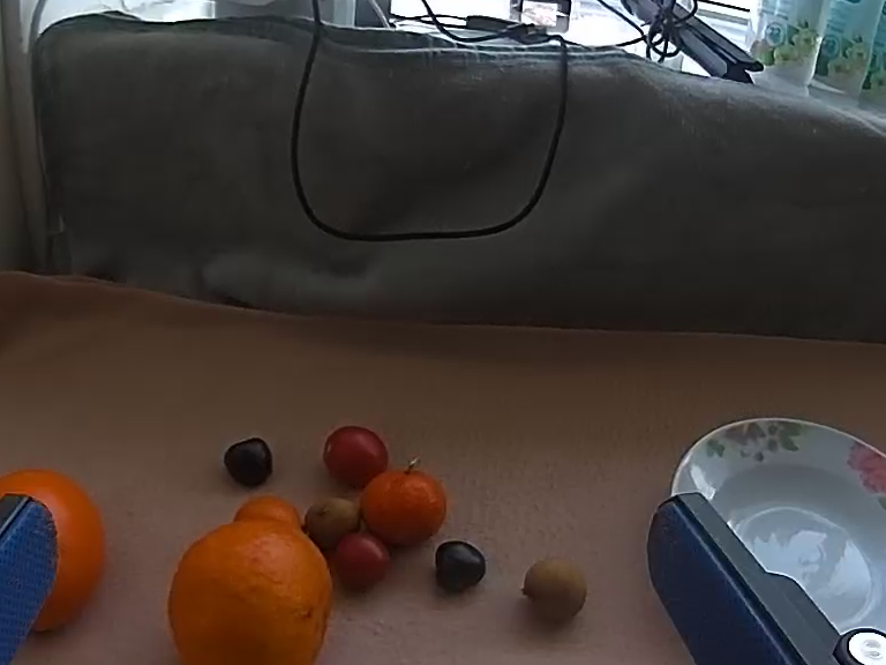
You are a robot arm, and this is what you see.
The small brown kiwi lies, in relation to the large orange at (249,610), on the right side of it in the image.
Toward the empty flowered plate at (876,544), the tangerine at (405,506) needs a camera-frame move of 26.9cm to the right, 4.2cm down and 1.9cm back.
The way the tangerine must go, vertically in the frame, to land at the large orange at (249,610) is down.
